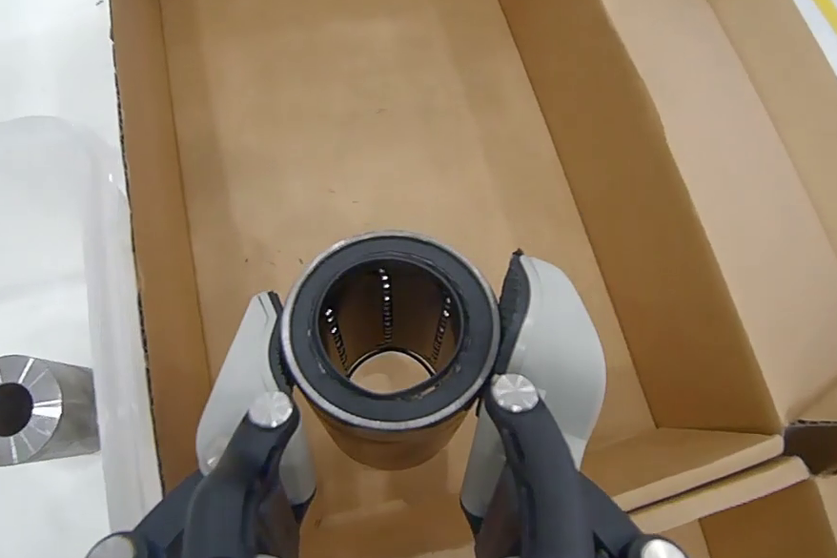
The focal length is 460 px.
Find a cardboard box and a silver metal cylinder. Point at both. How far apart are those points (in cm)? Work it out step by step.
Cardboard box: pixel (489, 48), depth: about 27.0 cm
Silver metal cylinder: pixel (19, 407), depth: about 15.5 cm
Gap in the image plane: about 26.3 cm
Depth gap = 27.0 - 15.5 = 11.5 cm
Straight-line distance = sqrt(gap in the image plane^2 + depth gap^2) = sqrt(26.3^2 + 11.5^2) = 28.7 cm
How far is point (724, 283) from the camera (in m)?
0.171
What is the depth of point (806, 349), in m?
0.188
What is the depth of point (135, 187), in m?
0.164
